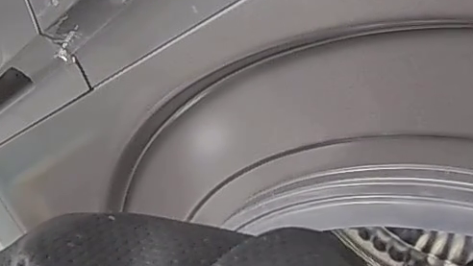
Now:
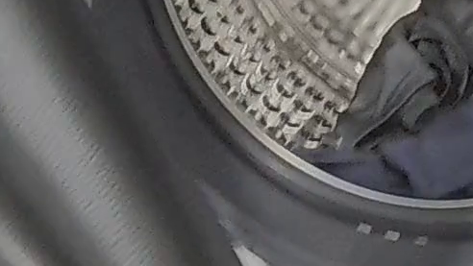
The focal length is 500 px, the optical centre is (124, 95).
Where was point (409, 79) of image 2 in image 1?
out of view
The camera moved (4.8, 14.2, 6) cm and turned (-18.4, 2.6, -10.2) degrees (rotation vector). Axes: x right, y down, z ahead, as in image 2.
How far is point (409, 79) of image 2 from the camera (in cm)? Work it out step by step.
In image 1: out of view, so can't triangulate
Depth ≈ 33.0 cm
